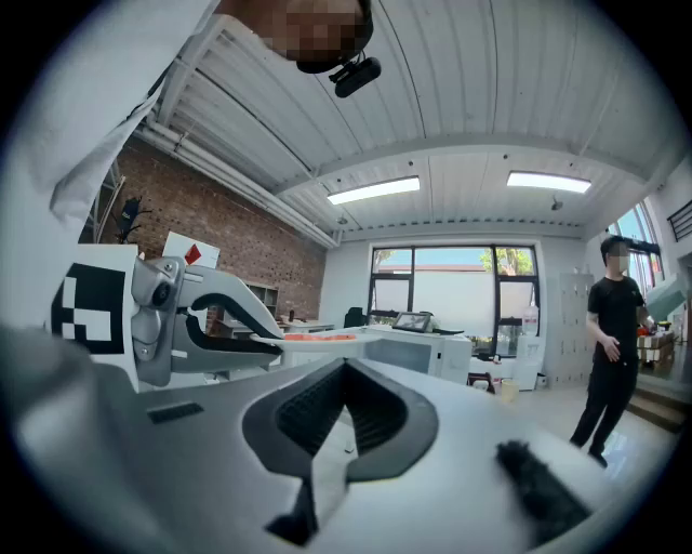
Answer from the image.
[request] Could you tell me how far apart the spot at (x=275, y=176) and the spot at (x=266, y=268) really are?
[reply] approx. 1.45 metres
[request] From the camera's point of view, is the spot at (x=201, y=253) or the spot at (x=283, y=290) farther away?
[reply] the spot at (x=283, y=290)
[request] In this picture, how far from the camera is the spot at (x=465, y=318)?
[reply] approx. 2.56 metres
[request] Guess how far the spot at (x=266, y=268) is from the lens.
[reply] approx. 2.50 metres
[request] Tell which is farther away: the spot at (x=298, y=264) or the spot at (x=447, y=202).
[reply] the spot at (x=298, y=264)
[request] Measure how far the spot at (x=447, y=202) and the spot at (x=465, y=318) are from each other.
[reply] approx. 2.05 metres
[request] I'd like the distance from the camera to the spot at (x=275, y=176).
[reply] approx. 2.13 metres
